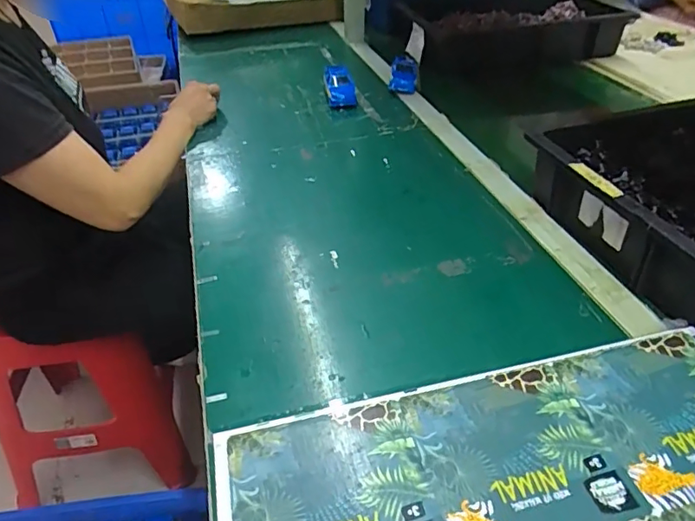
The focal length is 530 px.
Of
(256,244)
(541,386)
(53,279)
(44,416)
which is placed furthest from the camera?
(44,416)

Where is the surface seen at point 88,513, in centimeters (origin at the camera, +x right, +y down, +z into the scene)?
(-45.3, 44.3, 92.2)

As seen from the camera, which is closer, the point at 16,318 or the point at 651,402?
the point at 651,402

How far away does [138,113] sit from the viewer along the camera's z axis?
1503 millimetres

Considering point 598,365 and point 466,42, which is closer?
point 598,365

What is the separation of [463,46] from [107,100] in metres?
1.220

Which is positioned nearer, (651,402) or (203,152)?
(651,402)

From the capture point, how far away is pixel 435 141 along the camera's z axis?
810mm

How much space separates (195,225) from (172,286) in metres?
0.252

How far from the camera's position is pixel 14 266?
0.791 meters

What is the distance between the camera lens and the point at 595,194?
0.565m

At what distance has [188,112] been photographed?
88.9 centimetres

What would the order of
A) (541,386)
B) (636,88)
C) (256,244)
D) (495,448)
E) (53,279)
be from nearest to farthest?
(495,448) < (541,386) < (256,244) < (53,279) < (636,88)

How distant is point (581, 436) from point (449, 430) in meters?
0.104

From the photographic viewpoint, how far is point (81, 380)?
4.720ft

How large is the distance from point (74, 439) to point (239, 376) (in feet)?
2.577

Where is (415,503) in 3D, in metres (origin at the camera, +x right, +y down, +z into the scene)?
(0.049, 0.176, 0.381)

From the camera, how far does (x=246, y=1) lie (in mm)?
1379

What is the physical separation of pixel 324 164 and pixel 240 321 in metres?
0.336

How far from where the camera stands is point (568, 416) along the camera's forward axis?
1.415ft

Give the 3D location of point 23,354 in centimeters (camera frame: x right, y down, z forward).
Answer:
(-55.9, 16.2, 91.0)

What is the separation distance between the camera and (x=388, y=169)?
762 mm

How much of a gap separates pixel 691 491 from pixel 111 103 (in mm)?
1834
